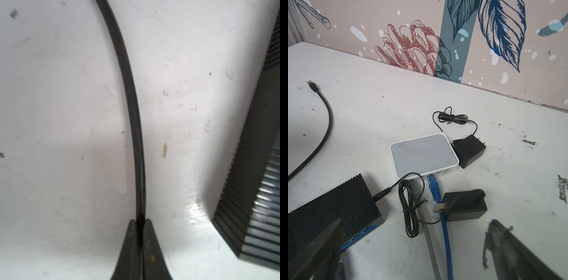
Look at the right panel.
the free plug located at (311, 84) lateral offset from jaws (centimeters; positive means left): +25.7
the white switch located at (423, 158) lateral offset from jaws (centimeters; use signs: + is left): -1.4
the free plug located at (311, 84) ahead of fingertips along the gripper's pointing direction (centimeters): 34.7
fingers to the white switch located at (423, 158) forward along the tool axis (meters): 0.150
